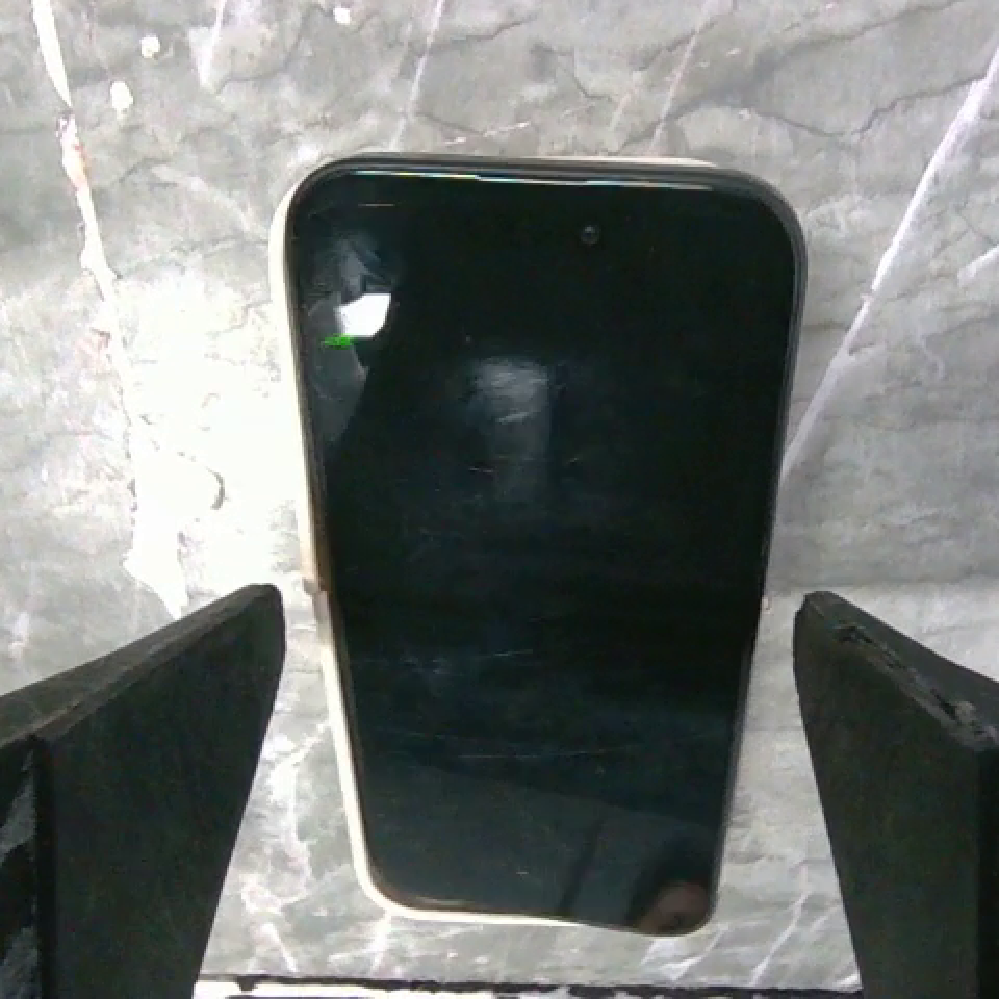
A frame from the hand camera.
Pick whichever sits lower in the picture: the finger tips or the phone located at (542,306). The finger tips
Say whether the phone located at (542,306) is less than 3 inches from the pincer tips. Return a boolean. True
